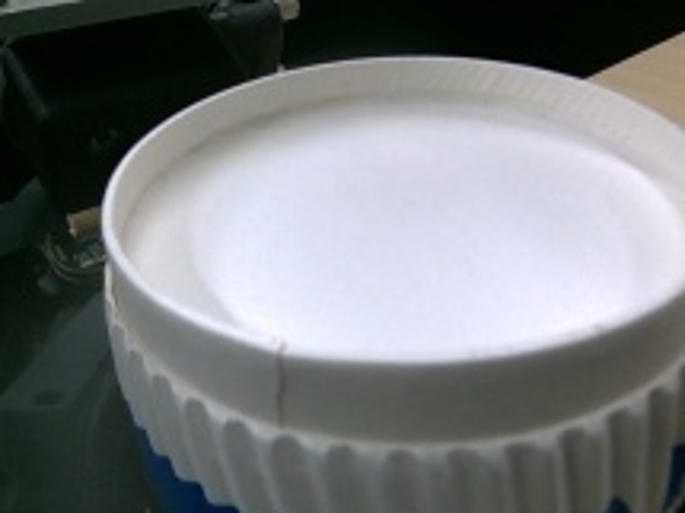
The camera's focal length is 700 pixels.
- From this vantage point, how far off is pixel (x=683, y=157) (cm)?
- Close to 7.3 centimeters.
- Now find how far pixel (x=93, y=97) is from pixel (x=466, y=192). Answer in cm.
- It's about 9.2 centimeters.
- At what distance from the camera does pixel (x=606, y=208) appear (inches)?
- I'd say 2.8 inches.
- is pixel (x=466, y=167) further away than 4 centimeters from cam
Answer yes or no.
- Yes.
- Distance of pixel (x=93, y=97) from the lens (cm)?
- It's roughly 13.6 centimeters from the lens.
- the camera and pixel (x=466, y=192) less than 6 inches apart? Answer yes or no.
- Yes.
